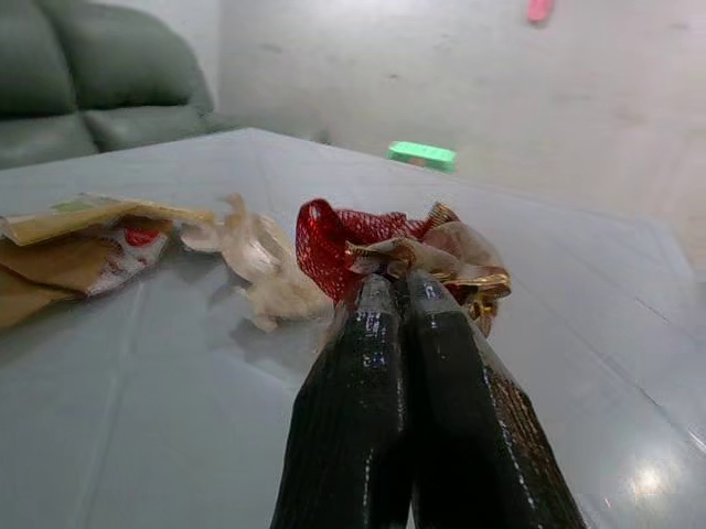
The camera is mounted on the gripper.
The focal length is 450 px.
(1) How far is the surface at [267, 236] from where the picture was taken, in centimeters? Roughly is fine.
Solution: Around 34 centimeters.
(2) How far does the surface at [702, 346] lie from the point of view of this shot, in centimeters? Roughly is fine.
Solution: Roughly 35 centimeters.
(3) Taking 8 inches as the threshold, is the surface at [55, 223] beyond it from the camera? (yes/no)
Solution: yes
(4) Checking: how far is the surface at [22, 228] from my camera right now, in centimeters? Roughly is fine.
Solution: Depth: 30 centimeters.
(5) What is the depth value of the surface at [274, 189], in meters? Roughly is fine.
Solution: Around 0.59 meters.
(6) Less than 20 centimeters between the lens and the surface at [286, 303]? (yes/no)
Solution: no
